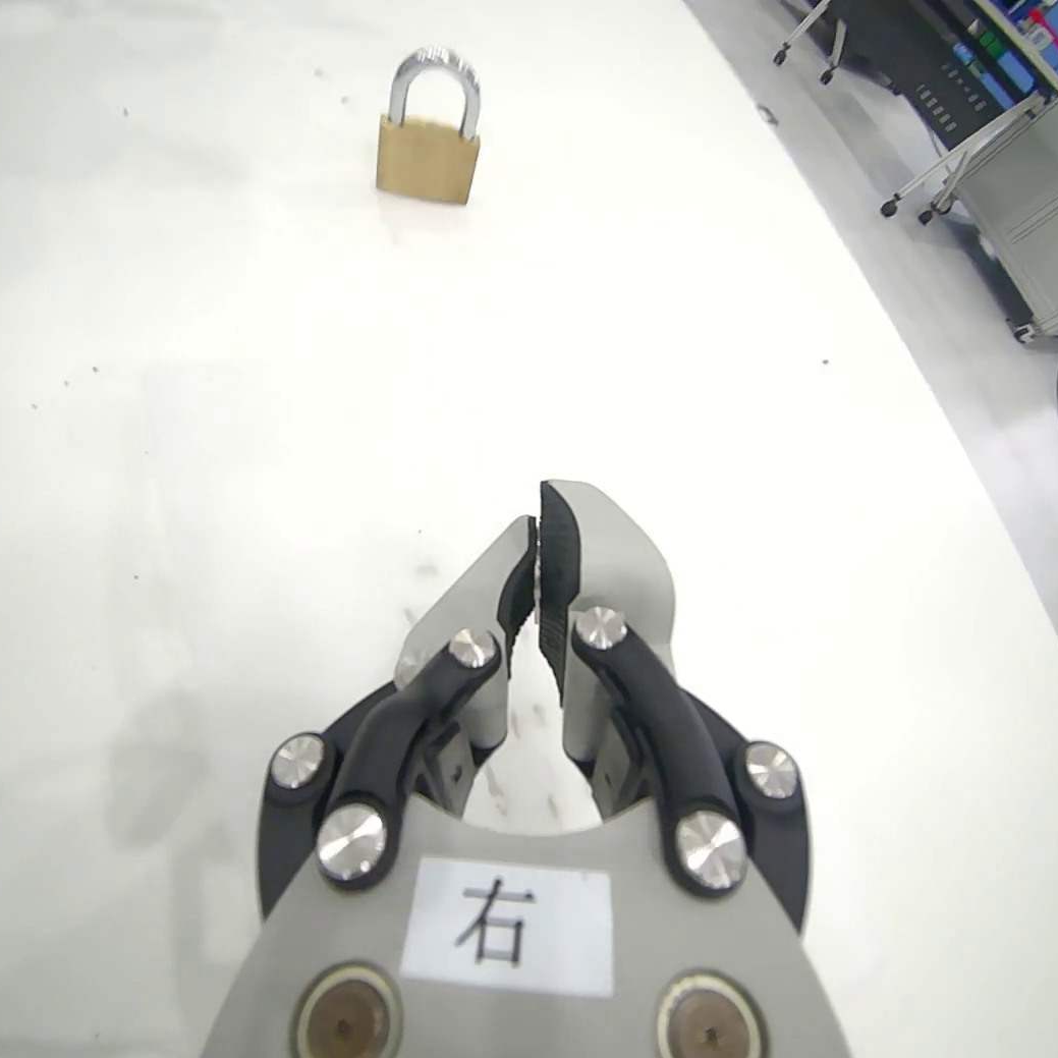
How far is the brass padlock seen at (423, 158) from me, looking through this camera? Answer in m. About 0.219 m
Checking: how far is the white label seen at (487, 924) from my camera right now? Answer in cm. About 5.0 cm
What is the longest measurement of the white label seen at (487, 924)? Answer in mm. About 22 mm
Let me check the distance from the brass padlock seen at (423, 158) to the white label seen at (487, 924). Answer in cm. About 27.1 cm
